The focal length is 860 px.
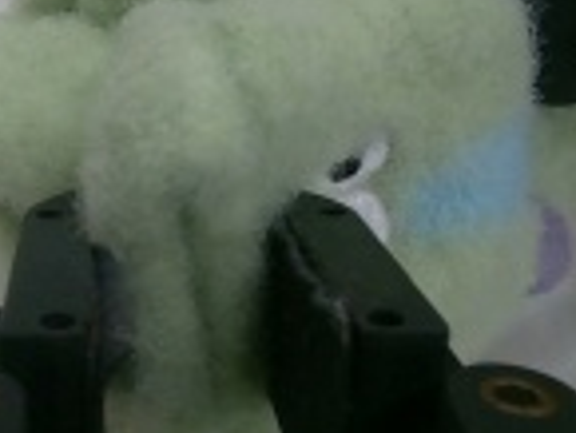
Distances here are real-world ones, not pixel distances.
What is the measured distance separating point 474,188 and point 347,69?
0.074 feet

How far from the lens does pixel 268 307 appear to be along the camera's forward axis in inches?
3.72

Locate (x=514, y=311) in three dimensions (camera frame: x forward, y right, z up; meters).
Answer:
(0.117, 0.028, -0.012)

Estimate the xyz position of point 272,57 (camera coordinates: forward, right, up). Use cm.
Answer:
(8.9, -0.2, 1.6)

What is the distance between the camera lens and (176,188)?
85 mm

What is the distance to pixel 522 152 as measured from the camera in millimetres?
108

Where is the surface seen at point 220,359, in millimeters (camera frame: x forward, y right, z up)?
(95, -8, -16)

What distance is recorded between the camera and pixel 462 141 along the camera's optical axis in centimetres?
10.3

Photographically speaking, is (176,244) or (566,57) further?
(566,57)

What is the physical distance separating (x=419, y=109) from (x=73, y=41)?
1.55 inches

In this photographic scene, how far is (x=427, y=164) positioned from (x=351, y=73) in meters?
0.01

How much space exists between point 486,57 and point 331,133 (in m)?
0.02

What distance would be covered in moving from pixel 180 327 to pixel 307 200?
2.0 centimetres

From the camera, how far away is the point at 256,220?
0.301ft

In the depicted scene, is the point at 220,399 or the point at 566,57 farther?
the point at 566,57

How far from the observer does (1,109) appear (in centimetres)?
9.0

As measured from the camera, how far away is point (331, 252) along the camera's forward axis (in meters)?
0.09

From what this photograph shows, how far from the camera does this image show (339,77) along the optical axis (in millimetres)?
93

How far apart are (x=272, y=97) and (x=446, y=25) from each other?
0.02 meters

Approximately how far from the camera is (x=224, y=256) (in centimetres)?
9.1

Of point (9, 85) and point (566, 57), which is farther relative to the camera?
point (566, 57)
